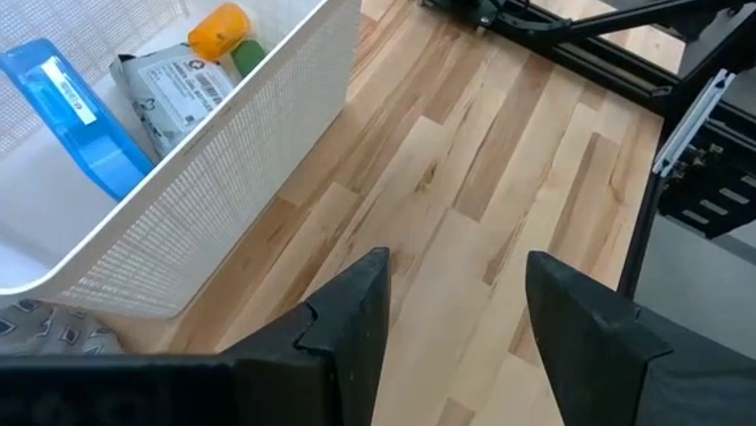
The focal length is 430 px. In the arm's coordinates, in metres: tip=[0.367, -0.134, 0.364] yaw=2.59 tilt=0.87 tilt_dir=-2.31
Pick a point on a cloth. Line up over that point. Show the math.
Cloth: at (45, 328)
Spot straight below the gripper: (361, 390)
Error right in the picture ≈ -0.277 m
Error up in the picture ≈ 0.042 m
Picture right, in the arm's axes = (cos(yaw), sin(yaw)) = (cos(2.59), sin(2.59)) = (-0.852, 0.524)
Picture up, in the arm's axes = (-sin(yaw), cos(yaw)) = (-0.524, -0.852)
Move = error right × picture right + error up × picture up = -0.277 × (-0.852, 0.524) + 0.042 × (-0.524, -0.852) = (0.214, -0.181) m
Goal = tip + move = (0.367, -0.134) + (0.214, -0.181) = (0.581, -0.315) m
Distance to move = √(0.214² + (-0.181)²) = 0.280 m
Lined up already (within 0.02 m)? 0.280 ≥ 0.02, so no
